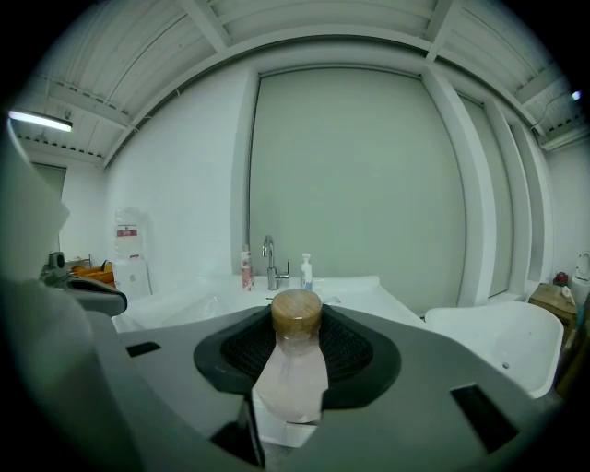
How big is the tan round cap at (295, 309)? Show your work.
Actual span ≈ 3.3 cm
Endpoints: (295, 289), (297, 334)
Apparent span = √((297 − 295)² + (334 − 289)²) = 45 px
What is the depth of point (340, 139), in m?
0.768
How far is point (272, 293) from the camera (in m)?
0.609
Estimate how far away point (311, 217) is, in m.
0.809
